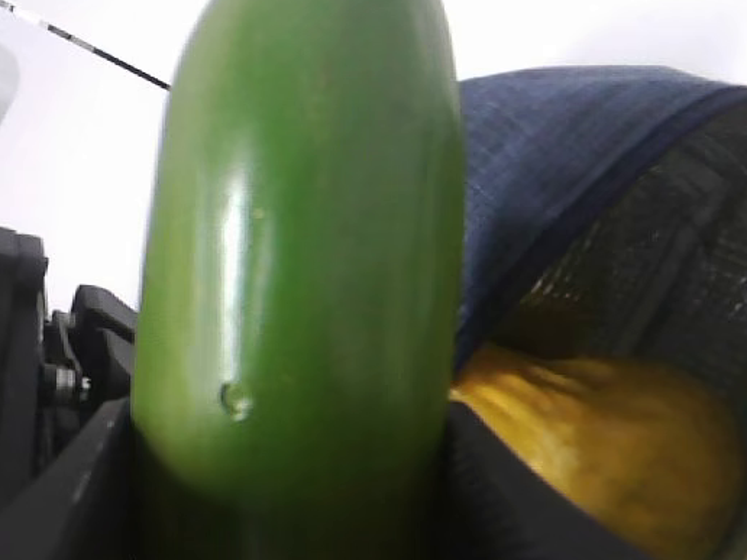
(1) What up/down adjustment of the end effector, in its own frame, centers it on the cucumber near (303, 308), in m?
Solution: up: 0.037 m
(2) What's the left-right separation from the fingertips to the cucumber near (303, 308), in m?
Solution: right: 0.002 m
